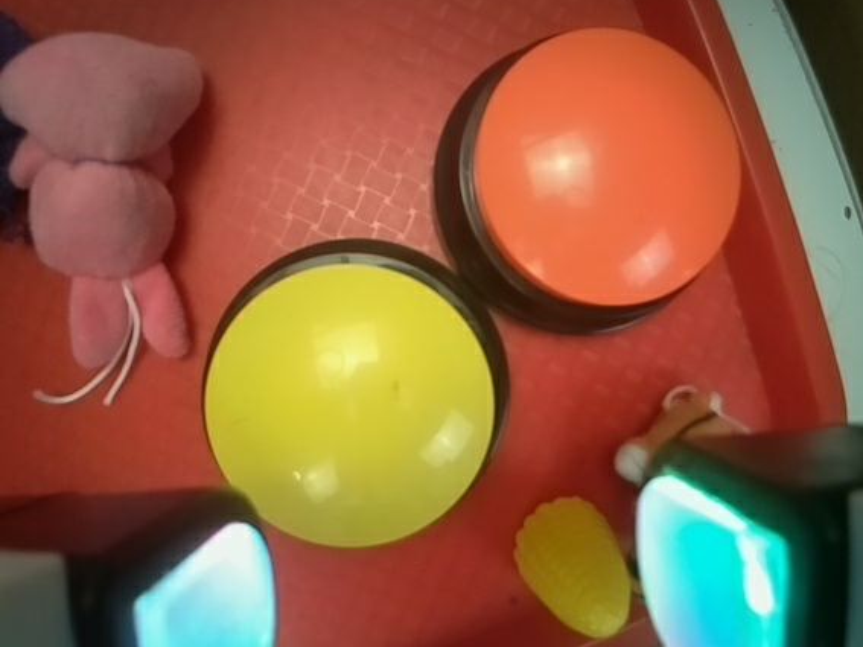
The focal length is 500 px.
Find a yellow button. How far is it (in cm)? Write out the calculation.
Position in the image: (350, 410)
Endpoints: (249, 303), (451, 504)
Apparent size = sqrt((451 - 249)^2 + (504 - 303)^2) = 285 px
True size ≈ 6.7 cm
Depth = focal length * true size / apparent size = 500 * 6.7 / 285 = 11.8 cm
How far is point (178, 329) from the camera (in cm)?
13.9
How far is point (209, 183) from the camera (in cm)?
14.4
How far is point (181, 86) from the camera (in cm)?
12.5
